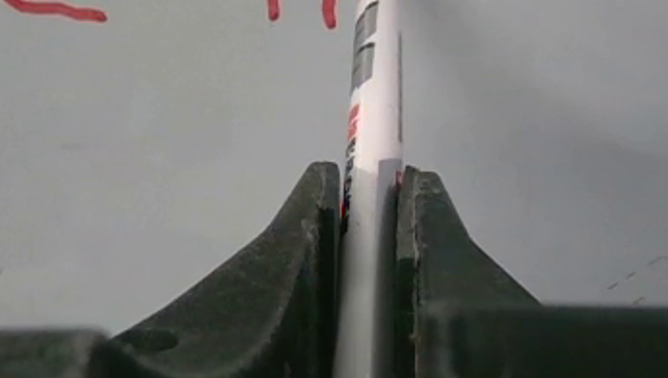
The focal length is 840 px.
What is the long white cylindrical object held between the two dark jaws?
A marker pen
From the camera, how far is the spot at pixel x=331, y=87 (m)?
0.227m
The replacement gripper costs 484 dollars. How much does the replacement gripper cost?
The replacement gripper costs 484 dollars.
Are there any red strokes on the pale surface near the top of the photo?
Yes, there are red strokes near the top of the pale surface.
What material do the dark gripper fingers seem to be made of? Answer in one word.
Plastic
